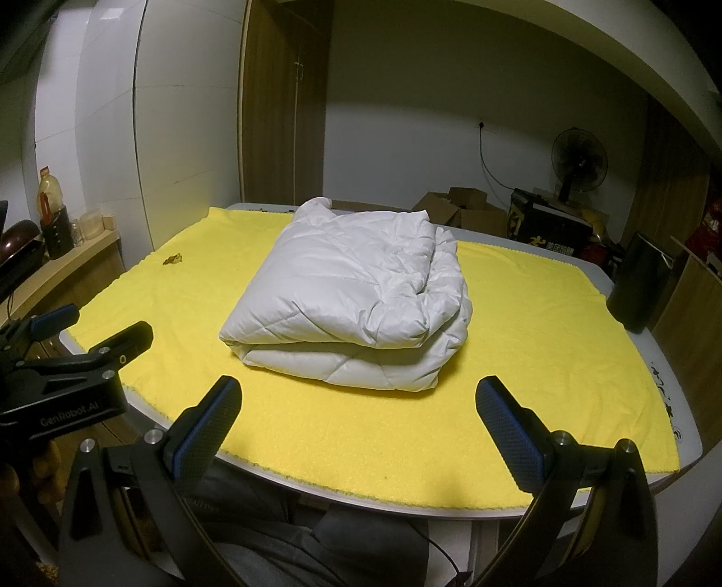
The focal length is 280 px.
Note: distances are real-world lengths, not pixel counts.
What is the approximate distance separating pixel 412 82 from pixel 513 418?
199.1cm

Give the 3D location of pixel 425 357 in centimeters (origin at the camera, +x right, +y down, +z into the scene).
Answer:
(8.2, 7.0, 32.6)

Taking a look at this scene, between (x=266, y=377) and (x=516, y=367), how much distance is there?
382 mm

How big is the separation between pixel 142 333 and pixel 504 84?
83.03 inches

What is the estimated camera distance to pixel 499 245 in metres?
0.741

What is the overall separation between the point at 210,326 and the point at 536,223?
1.696m

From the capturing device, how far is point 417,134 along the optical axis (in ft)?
5.282

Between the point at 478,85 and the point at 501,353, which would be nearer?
the point at 501,353

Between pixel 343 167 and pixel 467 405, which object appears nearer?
pixel 467 405

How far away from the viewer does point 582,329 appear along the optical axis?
45.0cm

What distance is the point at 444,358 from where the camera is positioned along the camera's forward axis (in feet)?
1.077

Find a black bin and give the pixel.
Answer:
[638,280]

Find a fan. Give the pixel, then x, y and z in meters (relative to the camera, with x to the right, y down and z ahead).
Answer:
(577, 163), at (1.327, -0.822, 1.141)

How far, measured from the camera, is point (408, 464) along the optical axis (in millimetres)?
276

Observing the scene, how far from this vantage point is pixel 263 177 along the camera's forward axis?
3.721 feet

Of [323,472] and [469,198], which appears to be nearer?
[323,472]

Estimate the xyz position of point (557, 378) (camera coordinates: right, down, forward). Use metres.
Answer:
(0.327, 0.129, 0.358)

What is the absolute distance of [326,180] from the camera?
6.417 ft

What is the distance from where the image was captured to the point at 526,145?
142.4 cm
